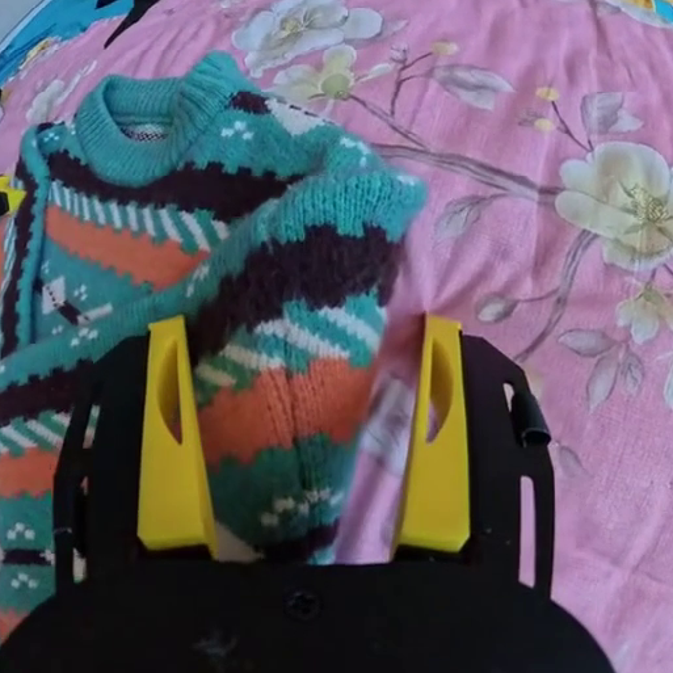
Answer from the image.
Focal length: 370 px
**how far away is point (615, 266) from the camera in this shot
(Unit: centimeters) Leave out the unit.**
15.4

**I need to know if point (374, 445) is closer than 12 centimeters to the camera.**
no

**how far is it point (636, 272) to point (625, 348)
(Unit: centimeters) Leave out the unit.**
4.1

